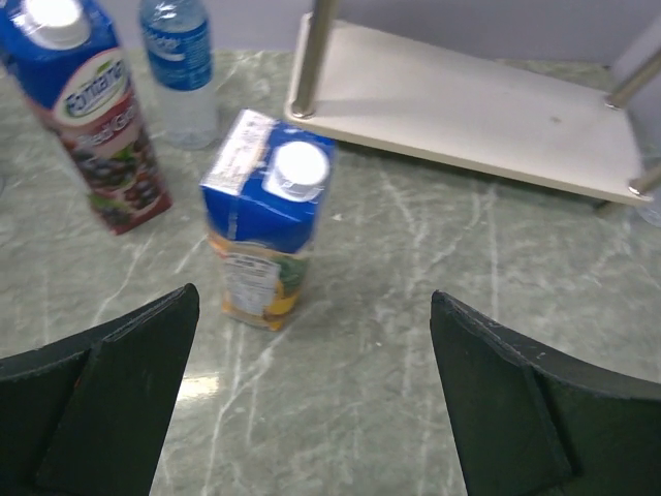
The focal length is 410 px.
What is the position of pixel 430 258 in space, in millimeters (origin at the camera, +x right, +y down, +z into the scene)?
(125, 10, 501)

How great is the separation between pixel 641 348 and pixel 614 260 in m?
0.12

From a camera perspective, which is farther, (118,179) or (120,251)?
(120,251)

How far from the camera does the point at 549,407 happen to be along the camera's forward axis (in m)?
0.07

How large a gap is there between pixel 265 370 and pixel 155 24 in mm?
335

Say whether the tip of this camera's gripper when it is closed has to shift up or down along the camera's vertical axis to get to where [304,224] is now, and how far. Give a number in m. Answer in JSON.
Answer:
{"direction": "up", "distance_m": 0.033}

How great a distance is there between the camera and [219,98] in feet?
1.76

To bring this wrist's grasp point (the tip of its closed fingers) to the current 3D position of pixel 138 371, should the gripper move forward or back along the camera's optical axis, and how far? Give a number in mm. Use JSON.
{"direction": "back", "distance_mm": 45}

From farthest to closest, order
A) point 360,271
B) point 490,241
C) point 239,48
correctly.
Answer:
point 239,48
point 490,241
point 360,271

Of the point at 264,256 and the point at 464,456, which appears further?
the point at 264,256

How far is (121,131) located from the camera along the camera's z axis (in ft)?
1.04

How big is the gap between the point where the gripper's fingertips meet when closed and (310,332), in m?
0.29

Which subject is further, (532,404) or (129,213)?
(129,213)

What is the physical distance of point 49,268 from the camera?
0.40 m

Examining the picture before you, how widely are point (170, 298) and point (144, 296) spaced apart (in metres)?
0.31

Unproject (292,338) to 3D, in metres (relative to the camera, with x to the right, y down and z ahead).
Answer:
(-0.038, 0.092, 0.424)

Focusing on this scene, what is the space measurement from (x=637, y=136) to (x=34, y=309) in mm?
914

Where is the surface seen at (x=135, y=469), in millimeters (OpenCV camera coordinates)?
(-50, 57, 103)

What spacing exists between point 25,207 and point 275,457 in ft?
1.19

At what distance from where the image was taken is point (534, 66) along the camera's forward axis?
72.0 cm

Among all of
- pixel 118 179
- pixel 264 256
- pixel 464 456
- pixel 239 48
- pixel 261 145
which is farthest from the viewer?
pixel 239 48

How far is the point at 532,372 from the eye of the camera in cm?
7.7

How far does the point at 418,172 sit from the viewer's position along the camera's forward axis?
556 mm

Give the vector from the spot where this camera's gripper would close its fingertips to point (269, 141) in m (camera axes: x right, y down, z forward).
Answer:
(-0.029, -0.082, 0.088)

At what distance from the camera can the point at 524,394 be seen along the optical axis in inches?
3.02

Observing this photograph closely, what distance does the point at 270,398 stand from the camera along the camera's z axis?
1.294 ft

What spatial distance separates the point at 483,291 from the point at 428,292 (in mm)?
75
